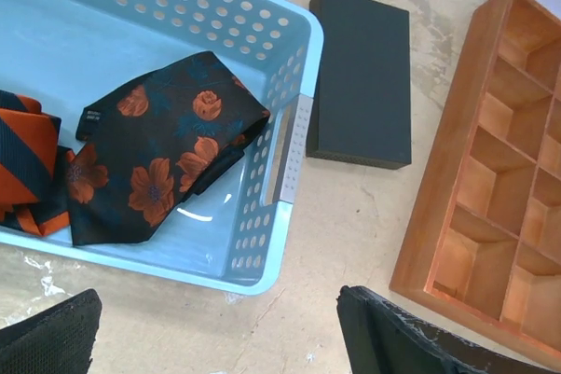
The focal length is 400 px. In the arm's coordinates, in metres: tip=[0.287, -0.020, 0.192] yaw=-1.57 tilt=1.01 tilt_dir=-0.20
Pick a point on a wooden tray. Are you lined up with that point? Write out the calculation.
Wooden tray: pixel (522, 226)
Spot straight below the gripper: (166, 291)
Offset right in the picture: about 0.332 m
Offset up in the picture: about 0.063 m
Picture right, in the arm's axes = (cos(yaw), sin(yaw)) = (cos(-1.57), sin(-1.57)) = (0.001, -1.000)
Picture up, in the arm's axes = (-sin(yaw), cos(yaw)) = (1.000, 0.001)
Move = offset right * picture right + offset up * picture up = 0.332 * (0.001, -1.000) + 0.063 * (1.000, 0.001) = (0.063, -0.332) m
Goal = tip + move = (0.287, -0.020) + (0.063, -0.332) = (0.350, -0.352) m
Length of the move = sqrt(0.063^2 + (-0.332)^2) = 0.338 m
Lined up (within 0.02 m)? 0.338 >= 0.02, so no
